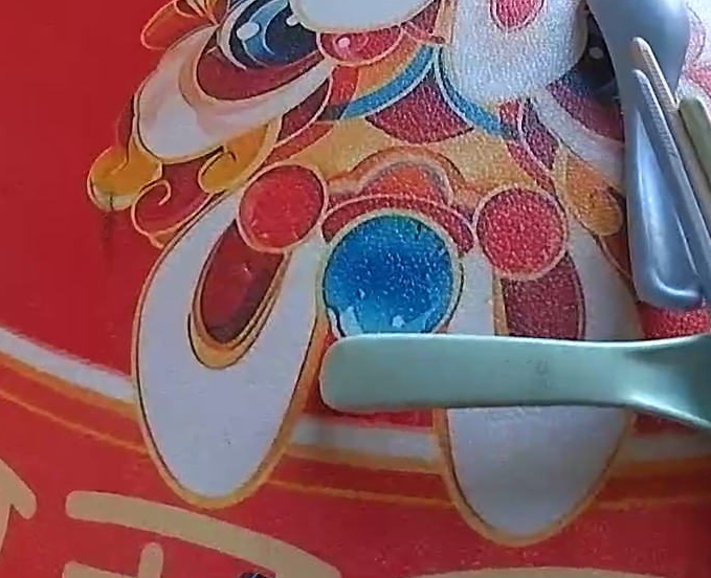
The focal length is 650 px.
is the spot at (584, 155) behind the spot at (249, 453) depth-wise Yes.
is the spot at (193, 347) behind the spot at (457, 345) depth-wise Yes.
is the spot at (630, 115) behind the spot at (259, 51) depth-wise No.
Need depth of the spot at (267, 561) from the camera. [m] Tell me briefly. 0.138 metres.
